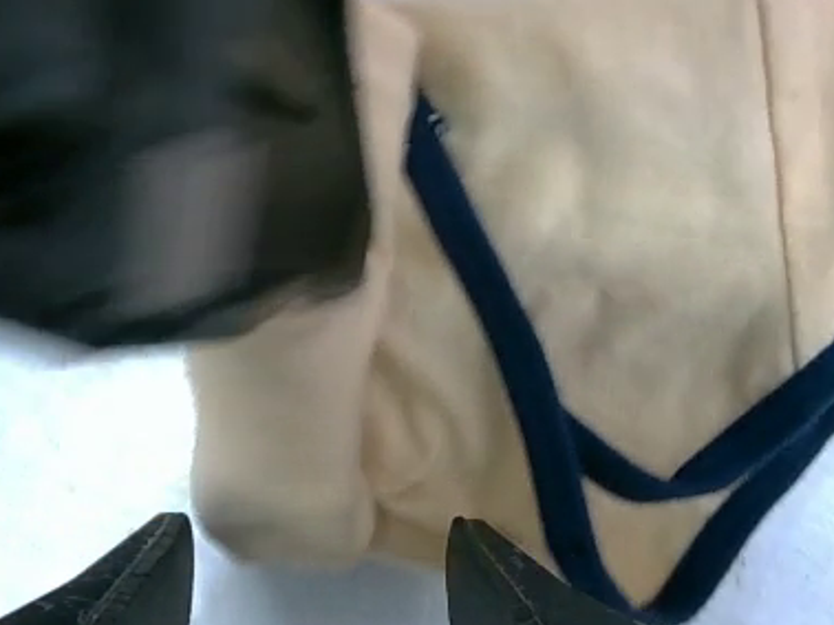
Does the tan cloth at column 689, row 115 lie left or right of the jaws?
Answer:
From the hand's current position, the tan cloth at column 689, row 115 is to the right.
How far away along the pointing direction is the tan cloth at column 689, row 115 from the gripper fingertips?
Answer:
The fingertips would draw even with the tan cloth at column 689, row 115 after a forward move of 42 millimeters.
